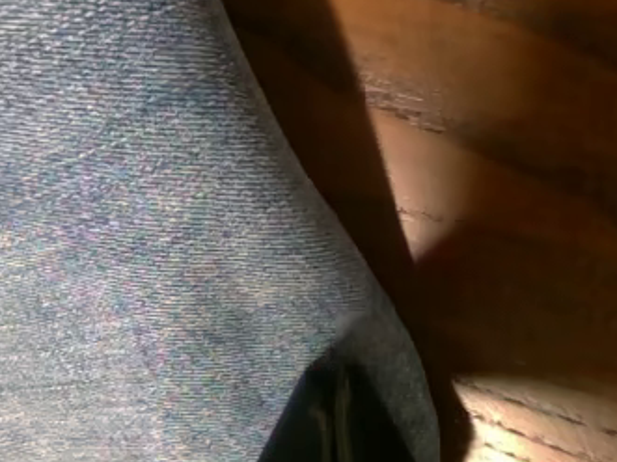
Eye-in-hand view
What's the length of the vector from the spot at pixel (110, 421) to the spot at pixel (327, 2)? Measure in centimeters.
8.3
Who's farther from the camera here, the spot at pixel (327, 127) or the spot at pixel (110, 421)?
spot at pixel (110, 421)
Let me know the depth of the spot at pixel (608, 461). Measure in centimeters.
9.2
what depth is the spot at pixel (327, 2) at
Measure in centimeters.
8.7
Please give distance of the spot at pixel (327, 127) from the spot at pixel (349, 209). Measure in centimeters.
1.3
Work out how far the spot at pixel (396, 120) is from the camera's viewpoint. Measure in centimeters.
8.8
